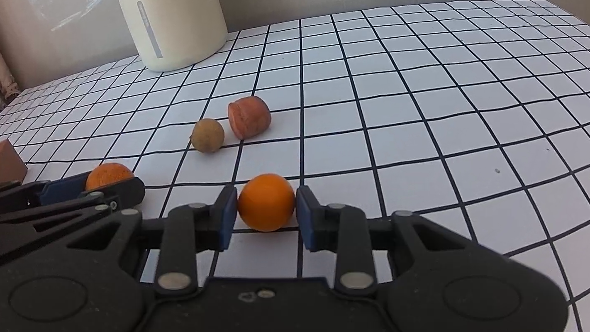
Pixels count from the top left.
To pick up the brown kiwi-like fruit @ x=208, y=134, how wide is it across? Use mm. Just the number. 24
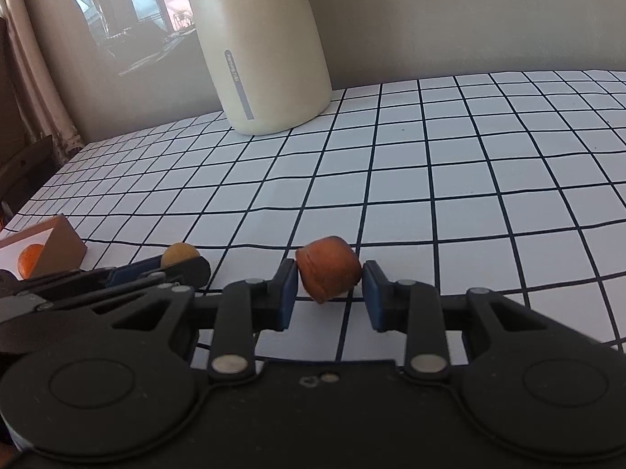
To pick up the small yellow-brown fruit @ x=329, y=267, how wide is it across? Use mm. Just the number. 25
